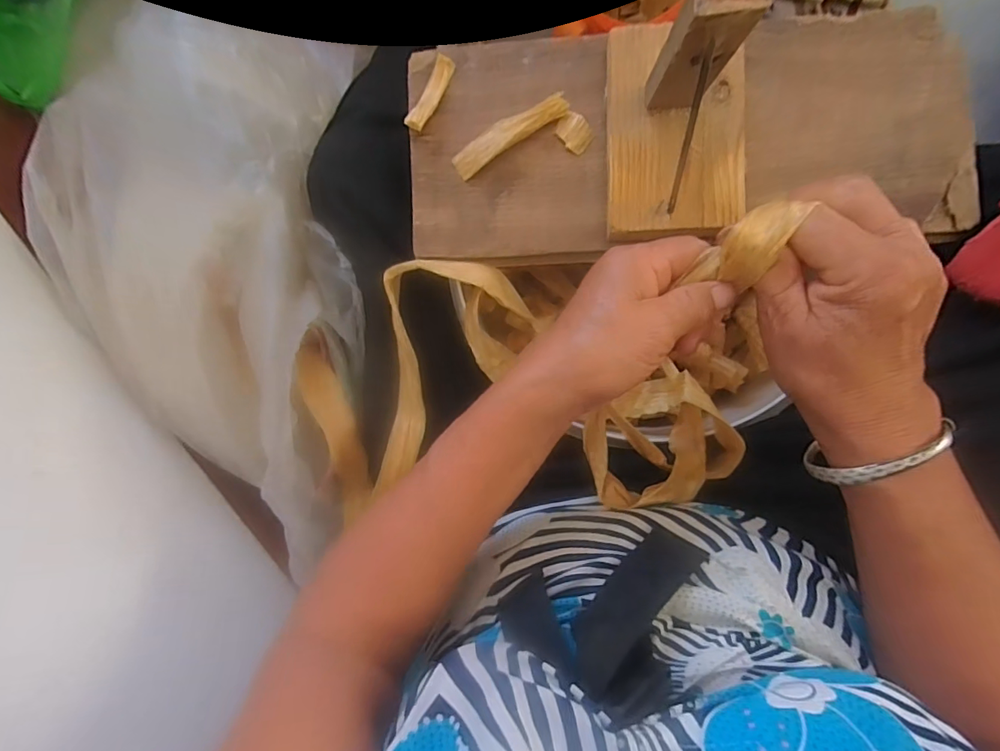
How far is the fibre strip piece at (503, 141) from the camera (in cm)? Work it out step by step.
Endpoints: (455, 169), (564, 97)
True size ≈ 9.5 cm
Apparent size = sqrt((564 - 455)^2 + (169 - 97)^2) = 131 px
Focal length ≈ 470 px
Depth = focal length * true size / apparent size = 470 * 9.5 / 131 = 34.1 cm
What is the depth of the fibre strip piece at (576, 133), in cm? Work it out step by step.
Endpoints: (560, 118), (586, 148)
True size ≈ 2.9 cm
Apparent size = sqrt((586 - 560)^2 + (148 - 118)^2) = 40 px
Depth = focal length * true size / apparent size = 470 * 2.9 / 40 = 34.1 cm
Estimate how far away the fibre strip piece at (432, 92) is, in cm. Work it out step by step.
Endpoints: (449, 57), (412, 131)
True size ≈ 6.0 cm
Apparent size = sqrt((449 - 412)^2 + (131 - 57)^2) = 83 px
Depth = focal length * true size / apparent size = 470 * 6.0 / 83 = 34.0 cm
